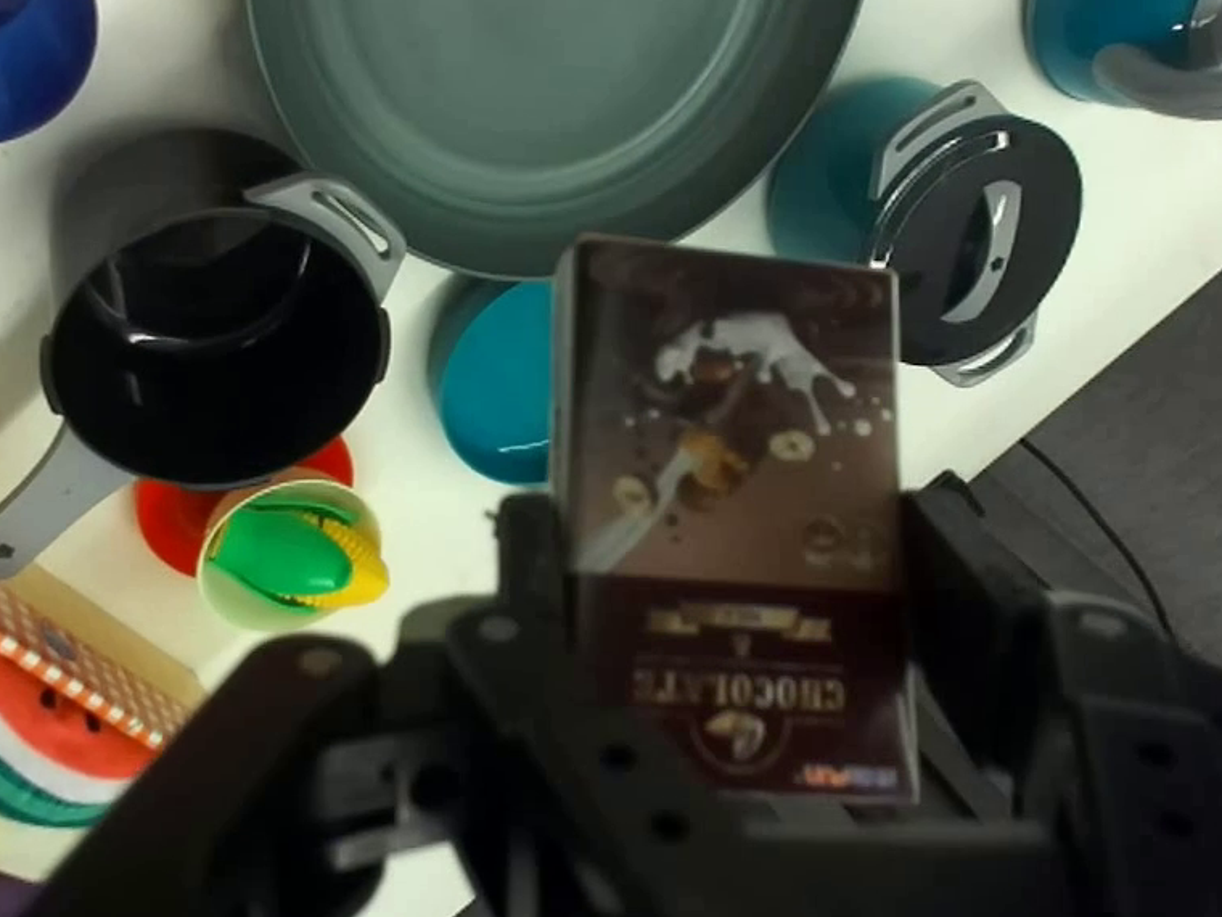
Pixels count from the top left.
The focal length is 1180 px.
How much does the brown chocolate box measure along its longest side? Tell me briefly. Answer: It's about 0.069 m long.
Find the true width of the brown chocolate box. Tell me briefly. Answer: Close to 0.045 m.
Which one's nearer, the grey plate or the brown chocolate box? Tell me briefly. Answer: That's the brown chocolate box.
